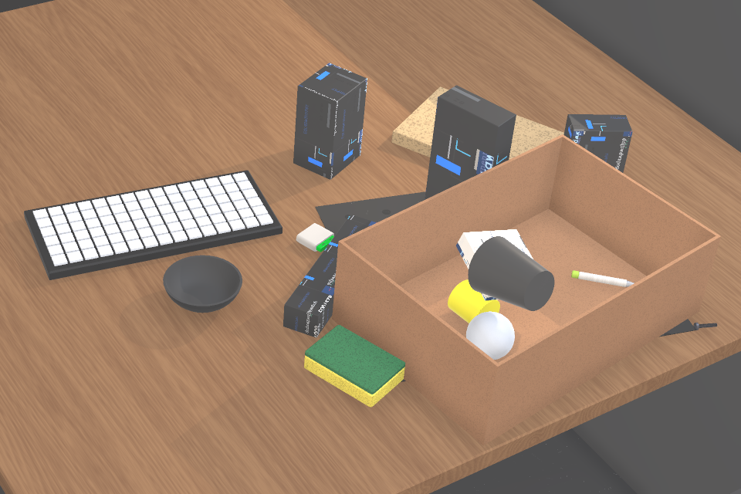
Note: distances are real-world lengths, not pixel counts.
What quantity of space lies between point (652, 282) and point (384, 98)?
0.61 metres

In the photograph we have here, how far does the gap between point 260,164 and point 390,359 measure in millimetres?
439

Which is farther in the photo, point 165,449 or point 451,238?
point 451,238

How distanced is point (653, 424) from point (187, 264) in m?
1.03

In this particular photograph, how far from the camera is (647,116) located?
2.19 m

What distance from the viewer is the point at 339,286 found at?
173.8cm

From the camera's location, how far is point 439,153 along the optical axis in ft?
6.22

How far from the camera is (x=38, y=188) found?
6.339 feet

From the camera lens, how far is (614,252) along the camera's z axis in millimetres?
1915

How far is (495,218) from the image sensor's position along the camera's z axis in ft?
6.24

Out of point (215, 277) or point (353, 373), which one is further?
point (215, 277)

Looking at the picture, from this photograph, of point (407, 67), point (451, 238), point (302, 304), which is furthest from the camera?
point (407, 67)

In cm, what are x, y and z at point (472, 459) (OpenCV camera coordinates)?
(11.1, 23.3, 161.9)

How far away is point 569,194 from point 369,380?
0.44m

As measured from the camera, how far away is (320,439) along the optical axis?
1.62 meters

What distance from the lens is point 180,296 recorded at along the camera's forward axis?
1781mm

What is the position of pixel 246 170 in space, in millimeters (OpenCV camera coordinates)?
(-166, -103, 1977)
